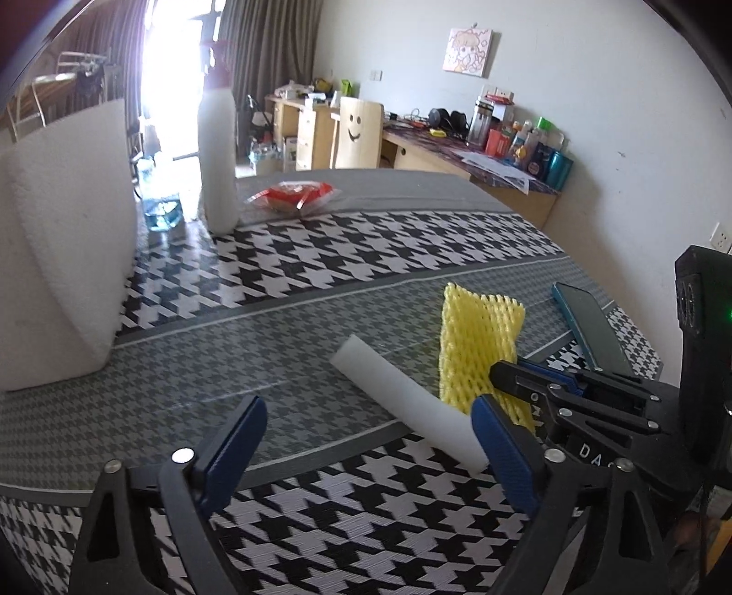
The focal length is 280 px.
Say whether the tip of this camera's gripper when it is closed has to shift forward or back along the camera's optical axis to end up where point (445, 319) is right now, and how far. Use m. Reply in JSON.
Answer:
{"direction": "forward", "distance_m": 0.037}

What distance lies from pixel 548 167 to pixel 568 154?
11.4 centimetres

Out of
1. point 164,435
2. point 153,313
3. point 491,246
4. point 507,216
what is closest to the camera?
point 164,435

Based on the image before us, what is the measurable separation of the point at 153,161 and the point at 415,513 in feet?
1.153

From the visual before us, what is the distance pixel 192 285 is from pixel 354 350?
0.142 metres

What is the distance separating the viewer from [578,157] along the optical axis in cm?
68.6

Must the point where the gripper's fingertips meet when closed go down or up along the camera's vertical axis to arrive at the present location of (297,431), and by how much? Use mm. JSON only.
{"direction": "down", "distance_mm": 23}

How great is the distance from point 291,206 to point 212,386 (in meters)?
0.203

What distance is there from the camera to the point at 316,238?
0.256 m

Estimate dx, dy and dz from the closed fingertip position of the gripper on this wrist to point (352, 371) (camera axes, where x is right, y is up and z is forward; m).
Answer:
(-0.008, 0.006, 0.025)

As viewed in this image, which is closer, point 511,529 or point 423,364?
point 511,529

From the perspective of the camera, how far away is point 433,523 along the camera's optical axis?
0.109 meters

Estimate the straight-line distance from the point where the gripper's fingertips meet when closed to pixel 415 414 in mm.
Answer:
29

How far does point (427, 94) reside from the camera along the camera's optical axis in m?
1.192

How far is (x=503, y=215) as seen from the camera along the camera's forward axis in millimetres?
401

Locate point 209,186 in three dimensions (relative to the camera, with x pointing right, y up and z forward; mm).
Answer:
(-140, 118, 201)

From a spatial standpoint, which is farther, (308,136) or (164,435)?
(308,136)

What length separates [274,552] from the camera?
0.089 meters

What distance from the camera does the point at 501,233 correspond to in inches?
13.54

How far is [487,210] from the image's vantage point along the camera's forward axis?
1.303 feet

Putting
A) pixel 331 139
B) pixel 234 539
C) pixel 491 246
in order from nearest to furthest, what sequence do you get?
pixel 234 539 → pixel 491 246 → pixel 331 139

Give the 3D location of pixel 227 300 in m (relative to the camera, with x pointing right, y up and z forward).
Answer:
(-0.102, 0.014, 0.187)

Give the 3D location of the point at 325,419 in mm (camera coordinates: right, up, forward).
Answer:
(-22, -53, 141)

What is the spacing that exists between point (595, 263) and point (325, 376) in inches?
42.81

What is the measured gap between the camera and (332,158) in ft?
4.017

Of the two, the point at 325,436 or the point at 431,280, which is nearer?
the point at 325,436

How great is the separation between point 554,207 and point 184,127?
3.685m
